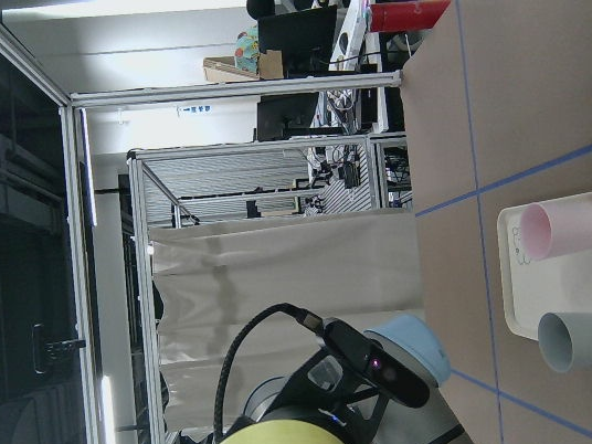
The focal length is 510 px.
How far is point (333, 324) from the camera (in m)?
0.38
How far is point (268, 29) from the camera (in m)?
2.09
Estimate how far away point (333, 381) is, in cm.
38.6
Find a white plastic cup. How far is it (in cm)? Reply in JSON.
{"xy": [574, 339], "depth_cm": 61.1}
